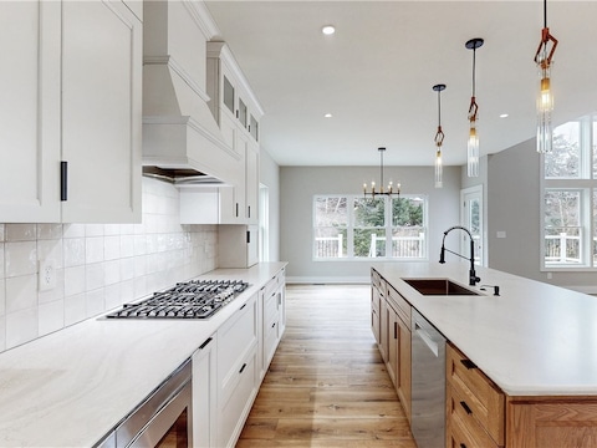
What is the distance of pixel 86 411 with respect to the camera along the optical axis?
35.1 inches

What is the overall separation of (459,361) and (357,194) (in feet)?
21.4

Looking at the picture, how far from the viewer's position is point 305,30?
7.60 feet

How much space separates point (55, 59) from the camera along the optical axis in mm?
1057

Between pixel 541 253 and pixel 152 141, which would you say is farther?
pixel 541 253

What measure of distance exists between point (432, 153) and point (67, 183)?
6.18 meters

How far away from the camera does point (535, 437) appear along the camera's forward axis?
3.06 ft

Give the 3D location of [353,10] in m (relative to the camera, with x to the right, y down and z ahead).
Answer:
(0.36, -1.35, 2.08)

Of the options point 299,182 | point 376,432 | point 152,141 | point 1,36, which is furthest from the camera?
point 299,182

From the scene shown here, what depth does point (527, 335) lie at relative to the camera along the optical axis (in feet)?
4.30

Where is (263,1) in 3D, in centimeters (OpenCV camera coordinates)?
(-20, -136, 205)

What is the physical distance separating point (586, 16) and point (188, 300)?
312cm

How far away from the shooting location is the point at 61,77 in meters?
1.08

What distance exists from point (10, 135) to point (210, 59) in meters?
1.90

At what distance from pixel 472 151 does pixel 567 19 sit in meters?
1.01

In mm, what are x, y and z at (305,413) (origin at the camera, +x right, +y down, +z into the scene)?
(62, 1367, 2397)

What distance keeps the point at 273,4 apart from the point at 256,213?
84.6 inches

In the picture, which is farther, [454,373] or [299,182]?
[299,182]

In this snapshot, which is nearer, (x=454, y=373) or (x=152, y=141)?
(x=454, y=373)

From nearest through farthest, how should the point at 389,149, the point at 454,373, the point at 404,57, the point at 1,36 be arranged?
the point at 1,36 < the point at 454,373 < the point at 404,57 < the point at 389,149

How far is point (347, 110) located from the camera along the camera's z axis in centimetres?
389

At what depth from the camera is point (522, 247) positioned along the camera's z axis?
608cm

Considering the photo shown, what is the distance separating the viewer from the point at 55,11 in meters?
1.06
